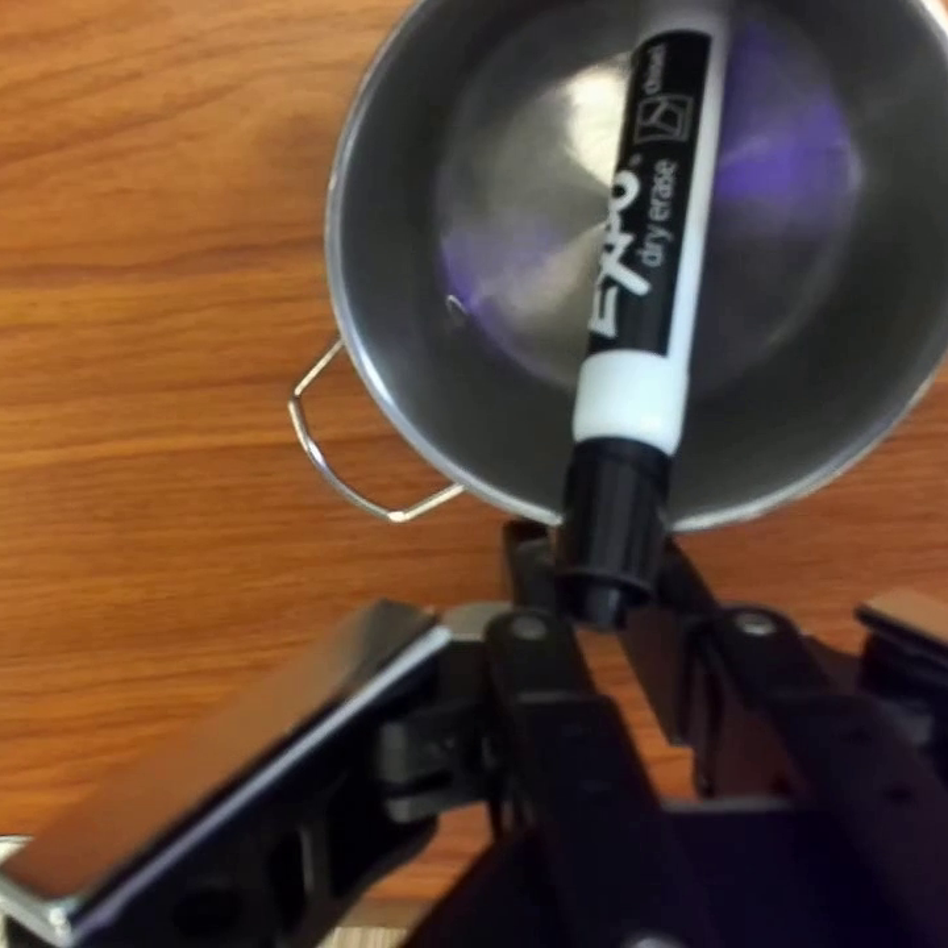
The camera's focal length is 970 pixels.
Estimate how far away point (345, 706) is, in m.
0.11
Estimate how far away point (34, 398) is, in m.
0.26
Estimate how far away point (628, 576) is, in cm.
14.5
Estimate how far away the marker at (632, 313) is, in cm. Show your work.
Actual size ≈ 1.7 cm
Edges: (593, 308), (696, 322)
Size in the image = √((696 − 593)² + (322 − 308)²) = 104 px
Distance from the camera = focal length × actual size / size in the image = 970 × 1.7 / 104 = 15.9 cm
